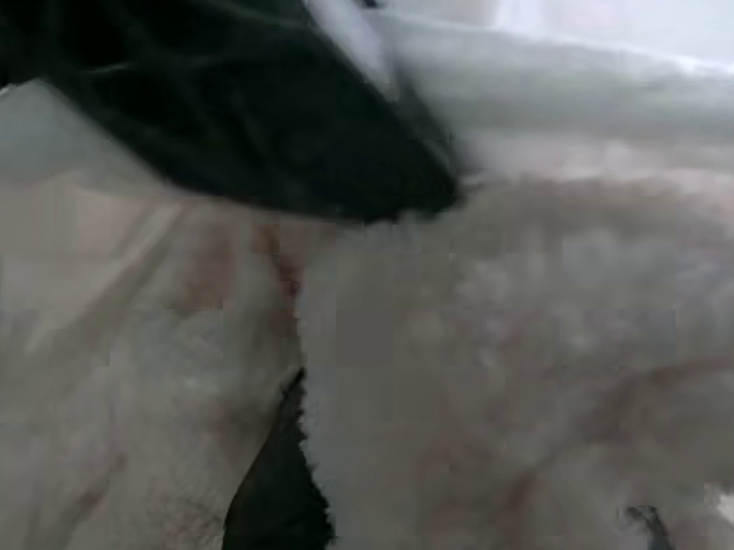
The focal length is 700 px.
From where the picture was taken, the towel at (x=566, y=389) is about 56 mm away.
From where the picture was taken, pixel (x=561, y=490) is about 55 mm away.
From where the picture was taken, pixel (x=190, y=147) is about 69 mm away.
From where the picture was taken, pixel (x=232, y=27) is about 62 mm away.
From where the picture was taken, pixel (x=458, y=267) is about 59 mm away.
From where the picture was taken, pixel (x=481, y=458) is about 57 mm away.
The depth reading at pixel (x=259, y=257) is 96 mm.
